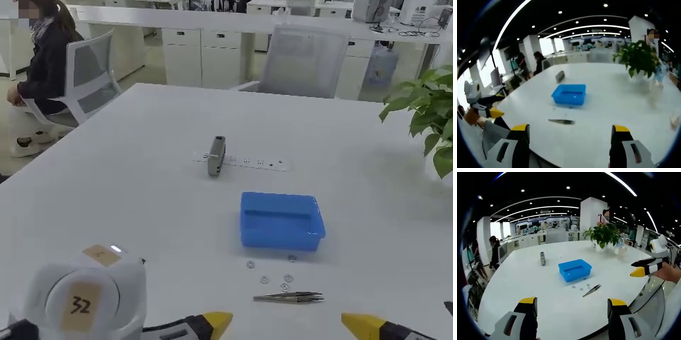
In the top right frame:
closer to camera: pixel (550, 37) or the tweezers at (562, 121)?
the tweezers at (562, 121)

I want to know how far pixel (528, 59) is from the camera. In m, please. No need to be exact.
3.73 meters

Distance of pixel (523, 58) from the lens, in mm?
2070 millimeters

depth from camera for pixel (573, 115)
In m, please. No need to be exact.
0.32 meters

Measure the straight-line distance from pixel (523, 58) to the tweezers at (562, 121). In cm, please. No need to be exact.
267 centimeters

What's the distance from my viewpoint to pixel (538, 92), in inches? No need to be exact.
21 inches

